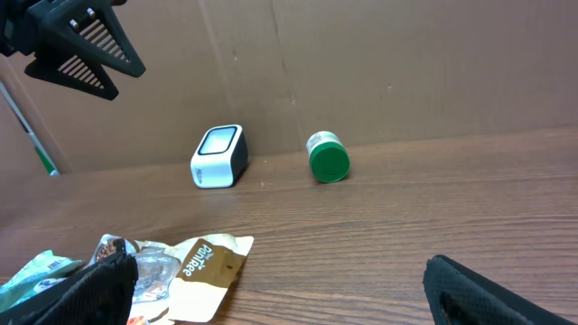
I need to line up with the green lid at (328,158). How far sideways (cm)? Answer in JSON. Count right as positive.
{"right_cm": 6.6}

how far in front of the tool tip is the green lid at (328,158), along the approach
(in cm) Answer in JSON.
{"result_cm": 37.2}

